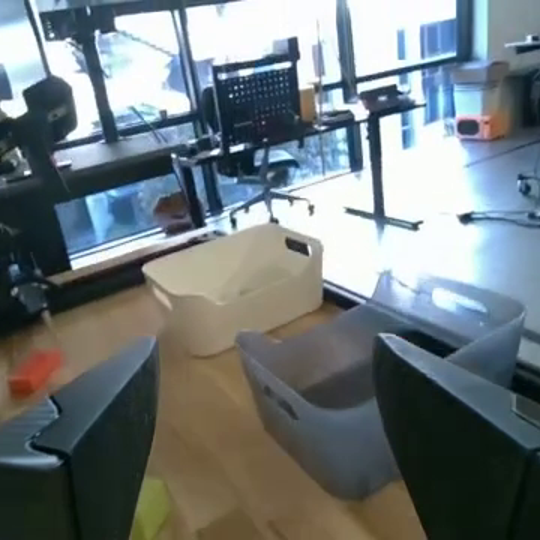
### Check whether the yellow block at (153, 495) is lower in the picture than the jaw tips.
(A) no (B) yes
B

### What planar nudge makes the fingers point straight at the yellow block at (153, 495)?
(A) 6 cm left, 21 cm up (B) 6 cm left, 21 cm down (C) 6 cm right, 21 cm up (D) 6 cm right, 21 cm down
B

